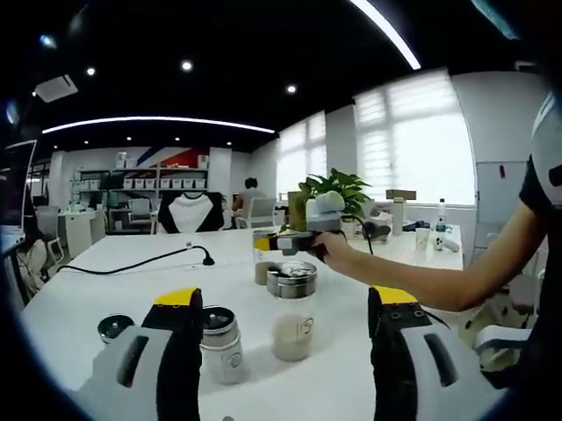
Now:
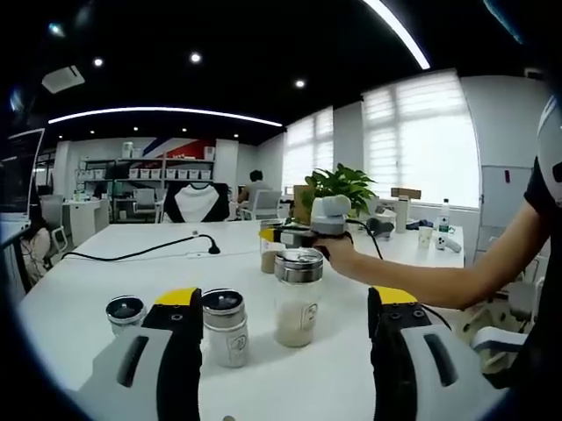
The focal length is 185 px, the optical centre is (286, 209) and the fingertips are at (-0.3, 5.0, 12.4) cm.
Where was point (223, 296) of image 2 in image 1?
[214, 314]
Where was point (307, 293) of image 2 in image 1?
[303, 306]
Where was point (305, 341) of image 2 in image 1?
[301, 355]
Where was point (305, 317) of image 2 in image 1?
[300, 332]
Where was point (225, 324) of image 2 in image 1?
[218, 343]
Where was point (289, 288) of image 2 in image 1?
[283, 302]
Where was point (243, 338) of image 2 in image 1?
[237, 355]
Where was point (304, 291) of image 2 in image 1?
[299, 304]
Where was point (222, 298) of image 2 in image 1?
[214, 316]
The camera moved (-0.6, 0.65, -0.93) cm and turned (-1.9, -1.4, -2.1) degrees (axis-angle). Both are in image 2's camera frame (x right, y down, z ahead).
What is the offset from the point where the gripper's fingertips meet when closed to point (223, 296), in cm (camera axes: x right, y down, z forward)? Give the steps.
In image 1: (214, 314)
Lens distortion: too large to triangulate
Estimated depth ≈ 15.9 cm
Right of the camera ≈ -6.2 cm
Down from the camera ≈ 8.5 cm
Offset = (right, down, depth) − fingertips = (-6.2, 8.5, 15.9) − (-0.3, 5.0, 12.4) = (-5.9, 3.5, 3.5) cm
Between the fingers? no
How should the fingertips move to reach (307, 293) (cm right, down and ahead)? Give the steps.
In image 1: (303, 306)
Lens distortion: small
With the camera's turn undone = (303, 306) rotated by (1.9, 1.4, 2.1) degrees = (304, 299)
Parallax in y = 299 − 293 = 6 px, too small to triangulate
Estimated depth ≈ 18.2 cm
Right of the camera ≈ 2.2 cm
Down from the camera ≈ 9.0 cm
Offset = (right, down, depth) − fingertips = (2.2, 9.0, 18.2) − (-0.3, 5.0, 12.4) = (2.5, 4.0, 5.8) cm
Between the fingers? no
